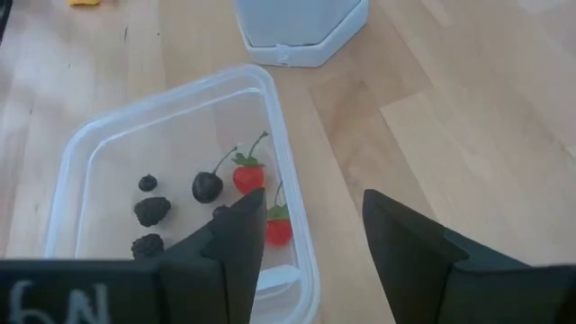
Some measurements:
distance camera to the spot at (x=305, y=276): 5.5 in.
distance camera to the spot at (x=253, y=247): 3.2 in.
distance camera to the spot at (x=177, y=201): 9.8 in.
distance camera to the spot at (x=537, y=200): 7.1 in.
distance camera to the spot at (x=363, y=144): 9.0 in.
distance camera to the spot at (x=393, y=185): 8.2 in.
